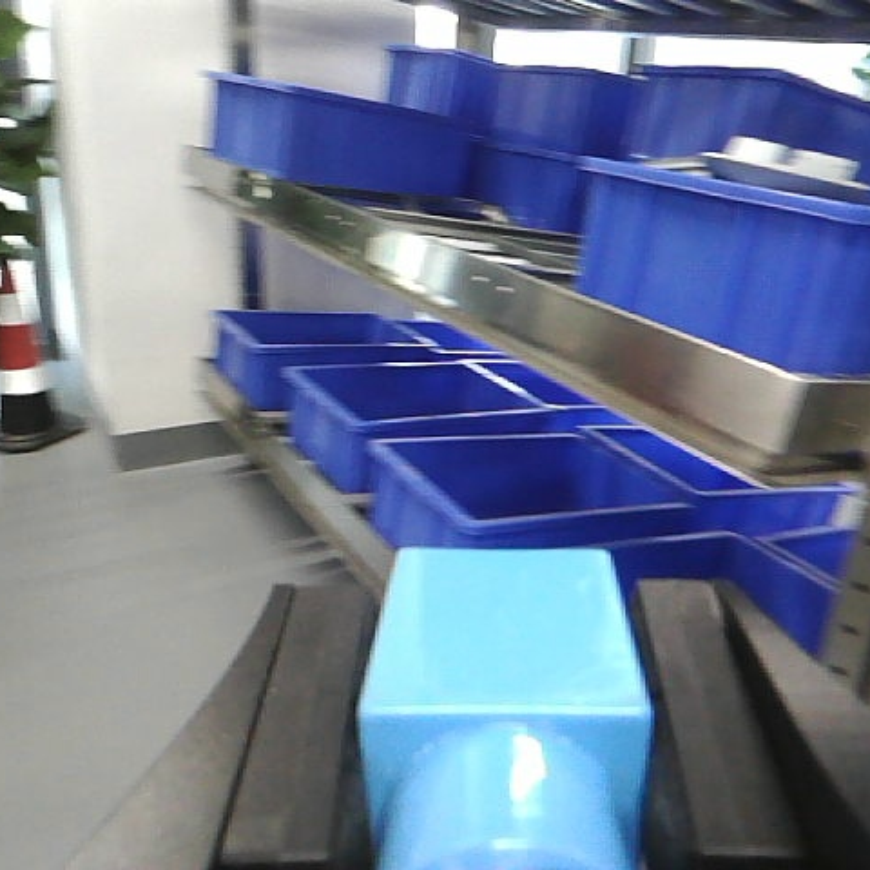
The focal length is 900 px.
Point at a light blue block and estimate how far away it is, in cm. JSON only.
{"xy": [504, 711], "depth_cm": 9.1}
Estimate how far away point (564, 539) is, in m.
1.328
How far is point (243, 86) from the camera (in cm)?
173.9
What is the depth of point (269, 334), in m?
2.206
